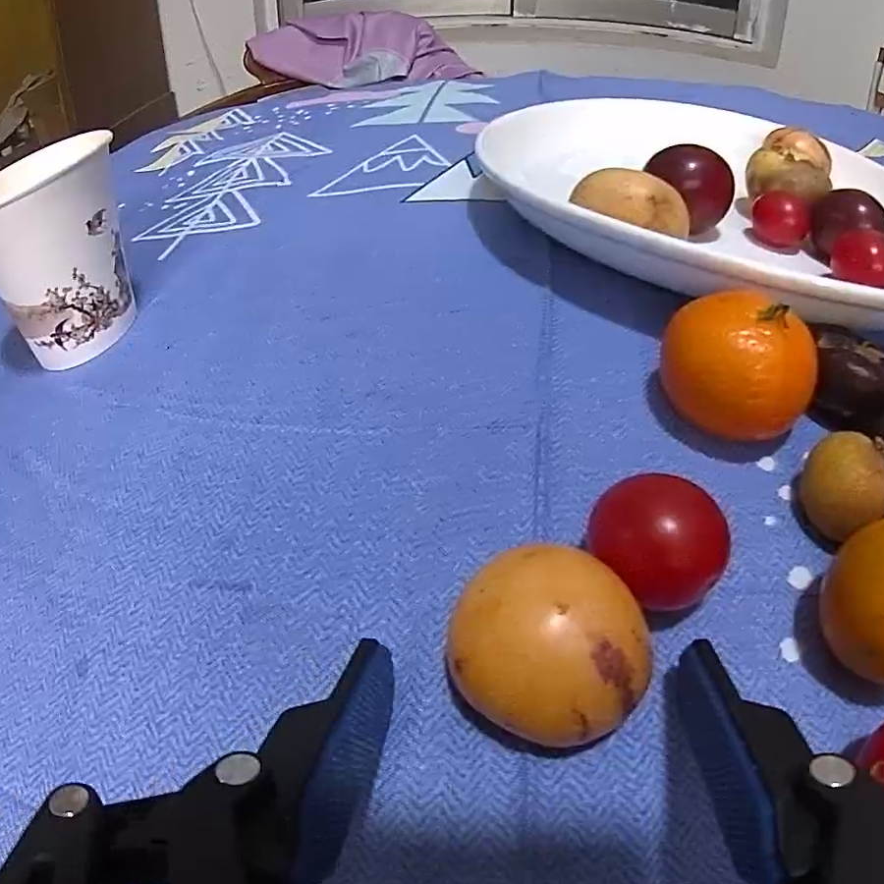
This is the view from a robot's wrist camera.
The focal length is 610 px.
If the arm must grab whichever item is horizontally nearer the right edge of the image, which does it take, the big yellow-orange fruit at (550,643) or the paper cup at (48,284)? -> The big yellow-orange fruit.
Would the big yellow-orange fruit at (550,643) need a longer hook than the paper cup at (48,284) to pull it in to the camera? -> No.
If you removed whichever of the big yellow-orange fruit at (550,643) or the paper cup at (48,284) is further left in the image, which would remain? -> The big yellow-orange fruit.
